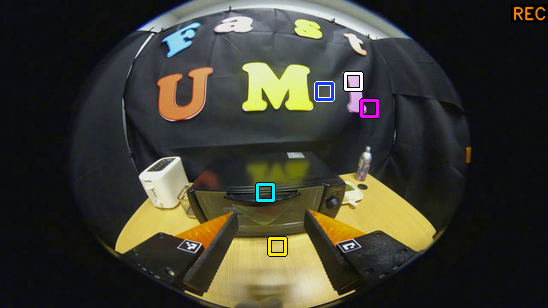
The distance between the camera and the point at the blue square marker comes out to 565 millimeters.
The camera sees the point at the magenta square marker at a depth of 622 millimeters.
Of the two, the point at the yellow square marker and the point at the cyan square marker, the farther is the point at the yellow square marker.
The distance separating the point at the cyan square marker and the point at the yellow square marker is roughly 182 millimeters.
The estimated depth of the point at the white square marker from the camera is 553 millimeters.
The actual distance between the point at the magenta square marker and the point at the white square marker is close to 208 millimeters.
